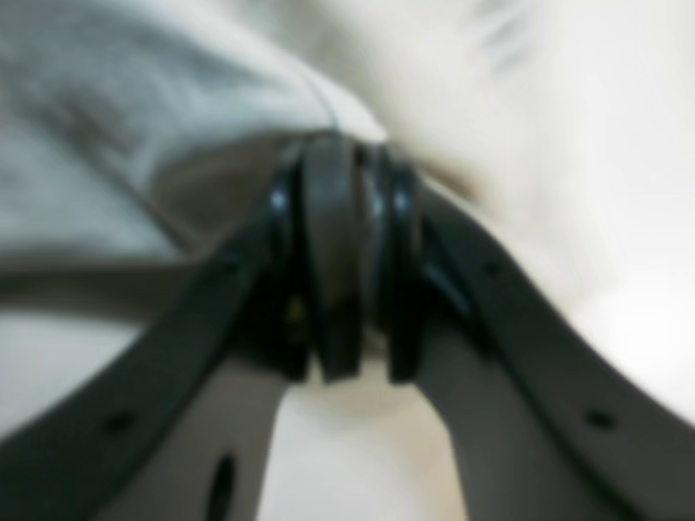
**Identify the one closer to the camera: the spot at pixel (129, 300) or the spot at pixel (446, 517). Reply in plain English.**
The closer one is the spot at pixel (129, 300).

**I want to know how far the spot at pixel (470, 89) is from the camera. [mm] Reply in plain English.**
228 mm from the camera.

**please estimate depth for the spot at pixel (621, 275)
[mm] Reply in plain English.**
Its depth is about 239 mm.

